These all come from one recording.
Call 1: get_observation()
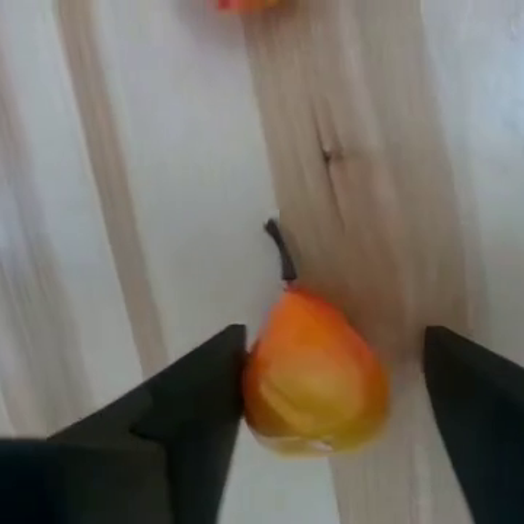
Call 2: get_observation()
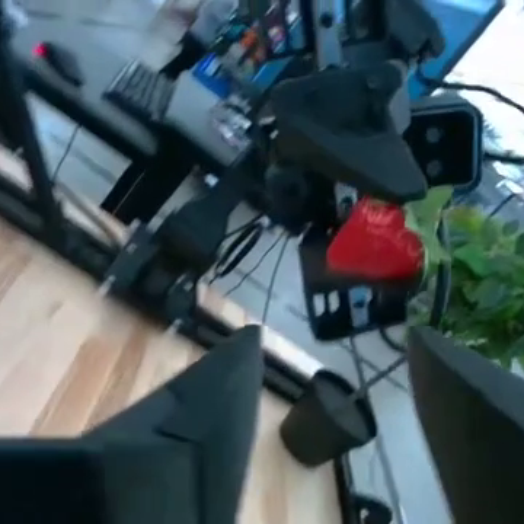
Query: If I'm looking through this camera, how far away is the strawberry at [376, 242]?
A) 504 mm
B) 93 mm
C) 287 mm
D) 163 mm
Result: D) 163 mm
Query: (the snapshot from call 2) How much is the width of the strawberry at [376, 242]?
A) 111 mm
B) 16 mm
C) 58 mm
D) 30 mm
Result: D) 30 mm
